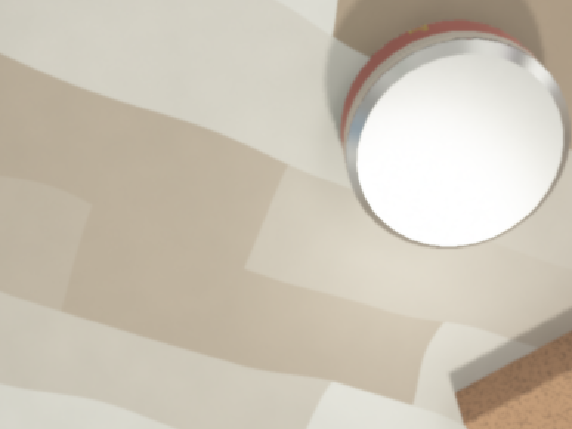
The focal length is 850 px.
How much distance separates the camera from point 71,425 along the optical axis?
16.55 inches

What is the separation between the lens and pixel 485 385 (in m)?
0.41

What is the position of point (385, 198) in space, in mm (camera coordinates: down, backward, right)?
(-6, -327, 38)

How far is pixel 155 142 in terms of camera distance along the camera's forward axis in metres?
0.35

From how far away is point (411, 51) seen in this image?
1.013 feet

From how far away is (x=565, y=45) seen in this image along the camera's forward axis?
338 millimetres

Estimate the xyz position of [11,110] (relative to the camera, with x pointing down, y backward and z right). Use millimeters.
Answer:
(-42, -345, -111)

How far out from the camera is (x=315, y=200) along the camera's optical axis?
1.201ft

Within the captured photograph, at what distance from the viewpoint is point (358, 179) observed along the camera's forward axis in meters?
0.32

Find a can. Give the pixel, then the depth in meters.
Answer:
(454, 135), 0.316 meters

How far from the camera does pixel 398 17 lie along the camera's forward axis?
0.33m
